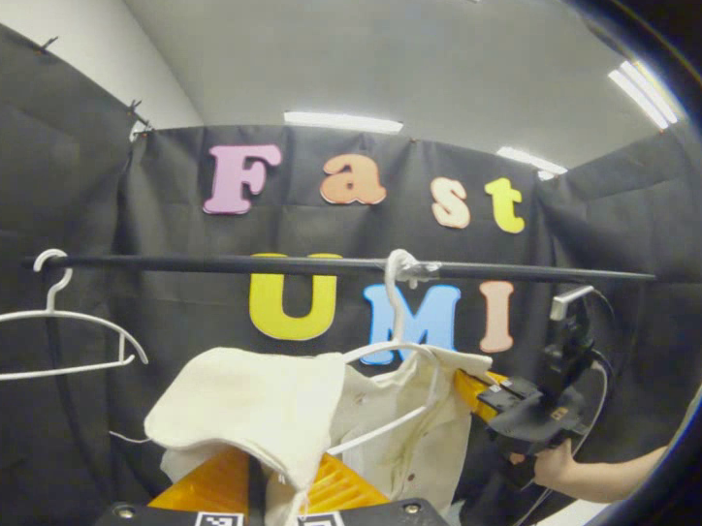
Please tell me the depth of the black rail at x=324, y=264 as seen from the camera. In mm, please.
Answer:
306 millimeters
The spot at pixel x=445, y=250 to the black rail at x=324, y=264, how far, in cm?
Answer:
79.8 centimeters
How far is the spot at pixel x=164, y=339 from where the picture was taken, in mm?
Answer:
815 millimeters
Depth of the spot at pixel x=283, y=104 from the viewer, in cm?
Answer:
235.9 centimeters
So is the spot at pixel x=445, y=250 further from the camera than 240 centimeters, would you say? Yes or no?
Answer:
no
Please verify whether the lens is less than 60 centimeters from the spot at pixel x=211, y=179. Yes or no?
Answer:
no
